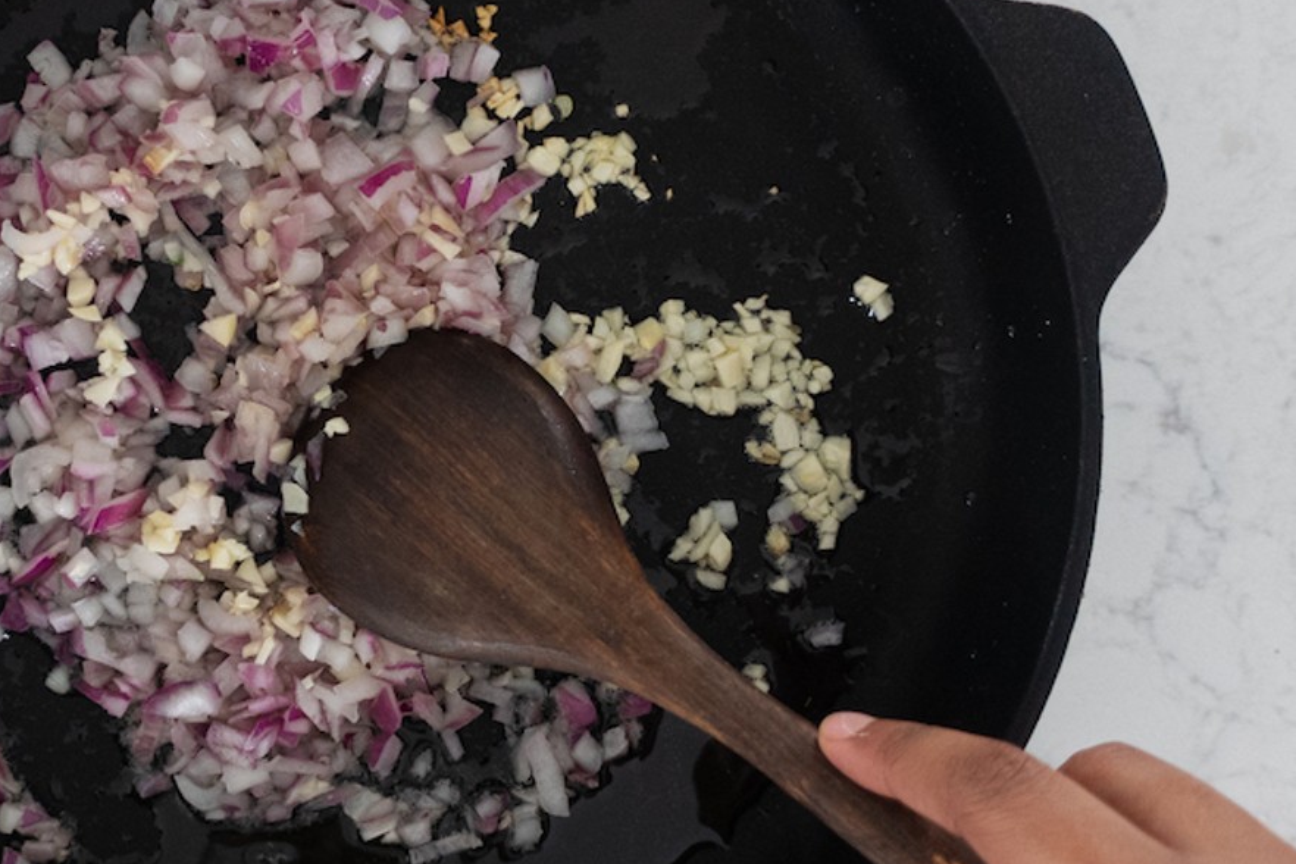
Camera distance of the pan interior?
49.8 centimetres.
If you measured straight from the black pan handle located at x=1082, y=132 to the pan interior located at x=738, y=175 with a ruler, what would you get?
7.8 centimetres.
How distant is the point at x=1268, y=373 from the wooden spoon handle located at x=877, y=825?
20.4 centimetres.
Estimate how far from the lens the wooden spoon located at x=575, y=600 is.
45.0 centimetres.
